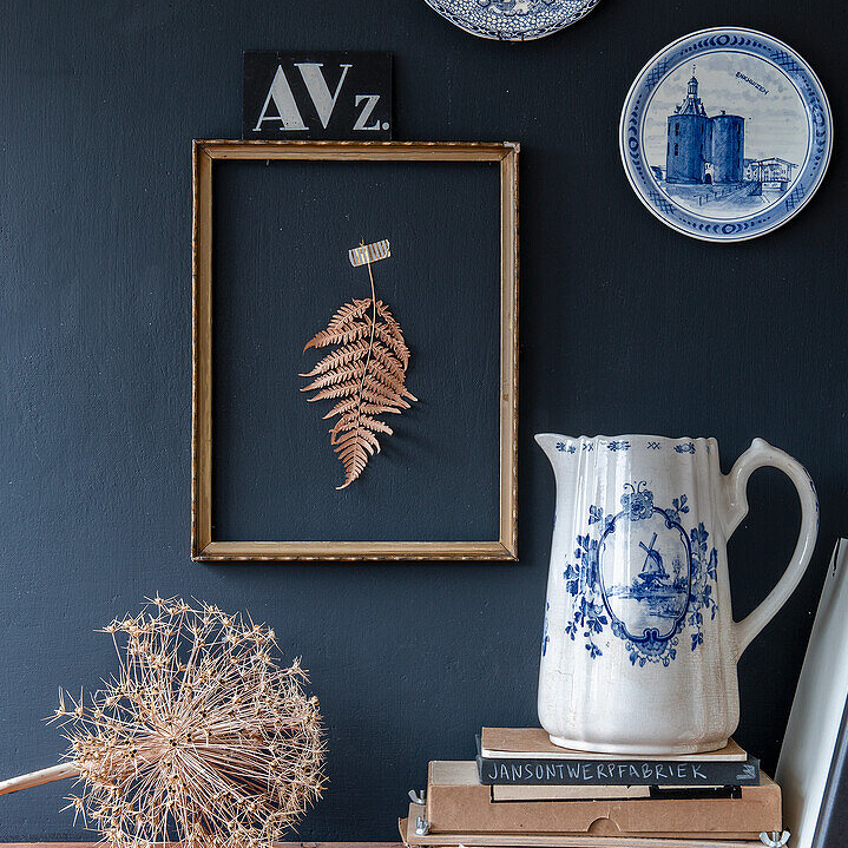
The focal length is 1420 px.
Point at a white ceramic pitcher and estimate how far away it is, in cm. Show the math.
Pixel: (650, 591)
Edges: (624, 750), (678, 439)
Size in the image = √((678 − 624)² + (750 − 439)²) = 316 px
Actual size ≈ 25.3 cm
Depth = focal length × actual size ÷ size in the image = 1420 × 25.3 ÷ 316 = 113.7 cm
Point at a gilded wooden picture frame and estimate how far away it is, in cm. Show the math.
Pixel: (296, 300)
Edges: (354, 144), (354, 557)
Size in the image = 557 − 144 = 413 px
Actual size ≈ 36.7 cm
Depth = focal length × actual size ÷ size in the image = 1420 × 36.7 ÷ 413 = 126.2 cm
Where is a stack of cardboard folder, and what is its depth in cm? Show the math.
Pixel: (596, 823)
Edges: (401, 821), (782, 829)
Size in the image = √((782 − 401)² + (829 − 821)²) = 381 px
Actual size ≈ 29.9 cm
Depth = focal length × actual size ÷ size in the image = 1420 × 29.9 ÷ 381 = 111.4 cm
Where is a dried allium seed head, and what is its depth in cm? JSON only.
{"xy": [195, 743], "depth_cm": 114.1}
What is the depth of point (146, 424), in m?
1.261
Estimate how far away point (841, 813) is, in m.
1.093
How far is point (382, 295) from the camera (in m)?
1.266
